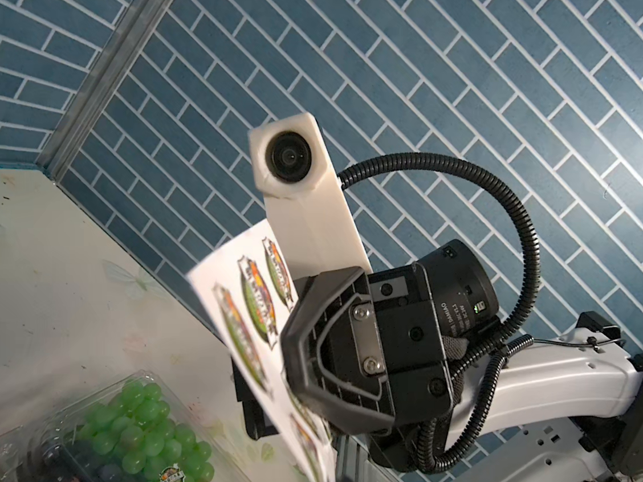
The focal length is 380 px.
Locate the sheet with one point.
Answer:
(246,301)

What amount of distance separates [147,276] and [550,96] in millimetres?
688

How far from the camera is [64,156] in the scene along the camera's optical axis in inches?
26.91

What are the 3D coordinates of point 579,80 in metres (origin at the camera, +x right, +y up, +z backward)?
(0.375, 0.216, -0.560)

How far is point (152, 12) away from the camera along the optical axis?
0.63 meters

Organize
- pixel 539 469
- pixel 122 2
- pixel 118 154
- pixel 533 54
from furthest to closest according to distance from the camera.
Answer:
pixel 118 154 → pixel 122 2 → pixel 533 54 → pixel 539 469

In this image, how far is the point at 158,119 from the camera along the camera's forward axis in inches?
26.27

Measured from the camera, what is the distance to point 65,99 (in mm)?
648

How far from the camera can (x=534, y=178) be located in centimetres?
59.0

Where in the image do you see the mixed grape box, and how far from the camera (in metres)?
(139, 462), 0.314 metres

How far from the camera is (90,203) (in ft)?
2.32

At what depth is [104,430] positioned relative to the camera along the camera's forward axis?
31.5 centimetres

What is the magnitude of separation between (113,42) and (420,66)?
484mm

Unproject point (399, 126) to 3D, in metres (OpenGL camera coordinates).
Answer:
(0.123, 0.165, -0.610)

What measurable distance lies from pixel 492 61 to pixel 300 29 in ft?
0.96

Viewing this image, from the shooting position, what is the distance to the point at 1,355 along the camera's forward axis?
0.38 m

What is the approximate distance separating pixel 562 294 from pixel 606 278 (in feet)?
0.23

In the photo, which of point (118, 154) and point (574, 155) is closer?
point (574, 155)

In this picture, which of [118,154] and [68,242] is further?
[118,154]
